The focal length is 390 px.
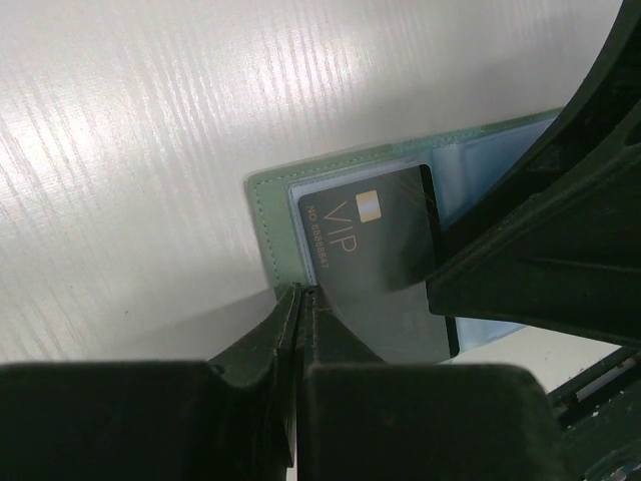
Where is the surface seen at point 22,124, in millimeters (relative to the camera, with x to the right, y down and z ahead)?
(-88, -35, 114)

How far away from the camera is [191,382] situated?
33 mm

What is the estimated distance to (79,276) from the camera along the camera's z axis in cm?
12.6

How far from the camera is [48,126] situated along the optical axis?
0.381 ft

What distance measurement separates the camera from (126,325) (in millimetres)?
134

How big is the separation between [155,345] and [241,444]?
0.103 meters

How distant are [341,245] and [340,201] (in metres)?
0.017

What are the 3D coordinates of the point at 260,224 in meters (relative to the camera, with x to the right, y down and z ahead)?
(-0.023, -0.007, 0.144)

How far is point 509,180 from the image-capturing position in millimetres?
144

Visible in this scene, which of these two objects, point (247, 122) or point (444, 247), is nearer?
point (247, 122)

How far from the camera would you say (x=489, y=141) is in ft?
0.528

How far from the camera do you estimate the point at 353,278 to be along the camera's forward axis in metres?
0.157

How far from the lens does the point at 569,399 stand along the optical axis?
0.783 ft

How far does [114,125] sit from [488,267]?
0.126m

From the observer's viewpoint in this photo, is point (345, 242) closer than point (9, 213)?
No

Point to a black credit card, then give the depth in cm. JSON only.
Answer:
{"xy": [376, 242], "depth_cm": 15.8}

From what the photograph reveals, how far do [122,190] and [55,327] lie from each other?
4.9cm

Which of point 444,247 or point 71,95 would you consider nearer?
point 71,95
